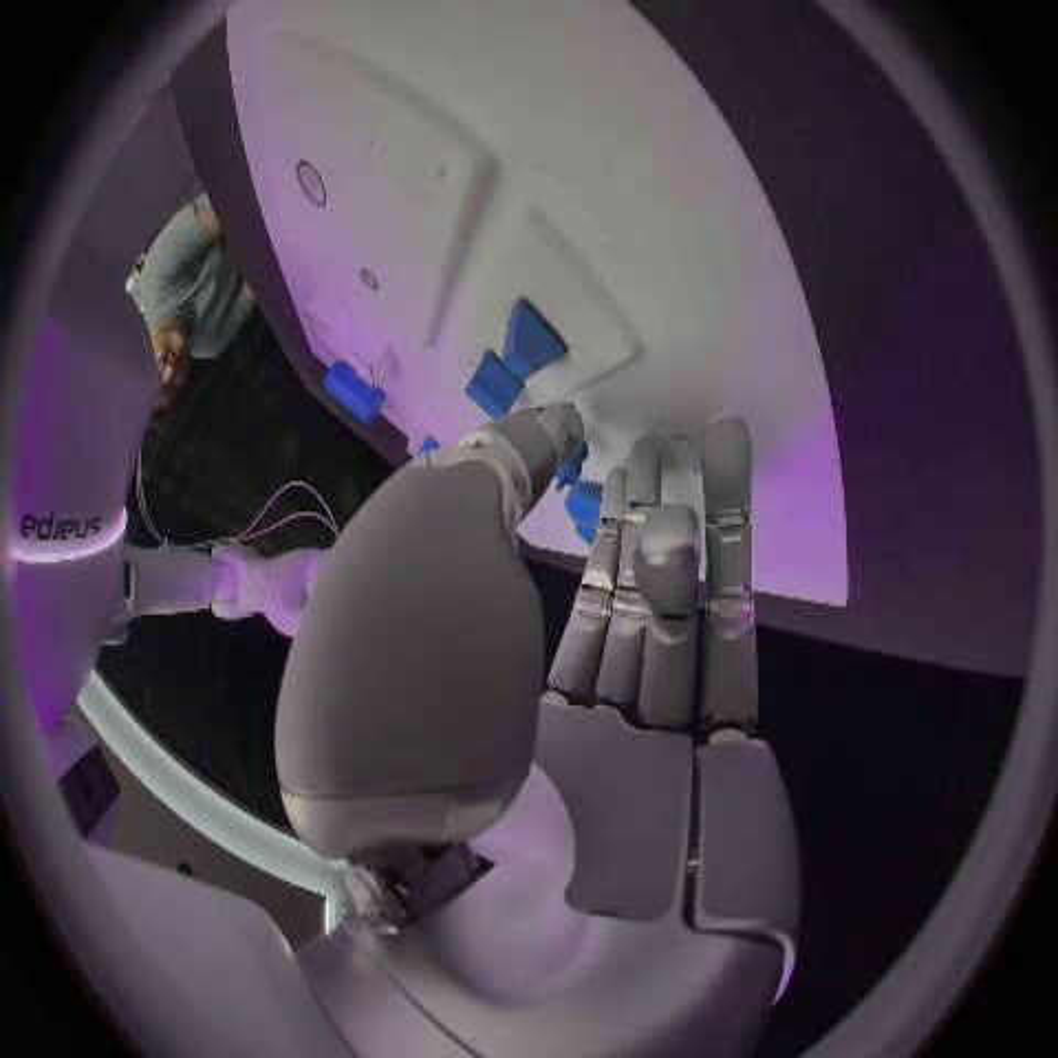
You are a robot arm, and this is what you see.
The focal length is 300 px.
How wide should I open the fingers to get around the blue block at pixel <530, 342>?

1.9cm.

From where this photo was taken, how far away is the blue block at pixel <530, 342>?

9.5cm.

